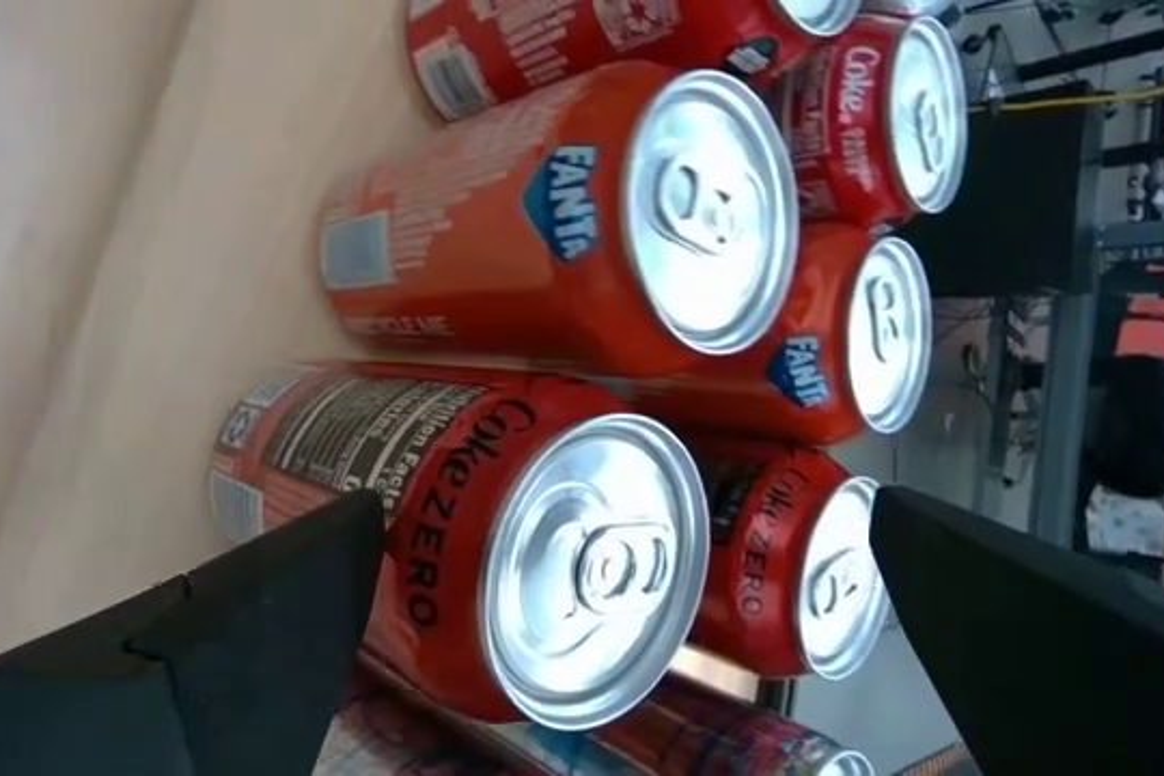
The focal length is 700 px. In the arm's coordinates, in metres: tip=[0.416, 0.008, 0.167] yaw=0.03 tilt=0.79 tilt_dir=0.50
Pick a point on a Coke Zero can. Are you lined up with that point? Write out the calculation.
Coke Zero can: at (511, 548)
Spot straight below the gripper: (603, 504)
Gap right in the picture ≈ -0.018 m
Gap up in the picture ≈ -0.004 m
Picture right, in the arm's axes = (cos(yaw), sin(yaw)) = (cos(0.03), sin(0.03)) = (1.000, 0.030)
Picture up, in the arm's axes = (-sin(yaw), cos(yaw)) = (-0.030, 1.000)
Move = gap right × picture right + gap up × picture up = -0.018 × (1.000, 0.030) + (-0.004) × (-0.030, 1.000) = (-0.018, -0.005) m
New position = tip + move = (0.416, 0.008) + (-0.018, -0.005) = (0.398, 0.003) m
Length of the move = √((-0.018)² + (-0.005)²) = 0.019 m
Lined up (within 0.02 m)? 0.019 < 0.02, so yes
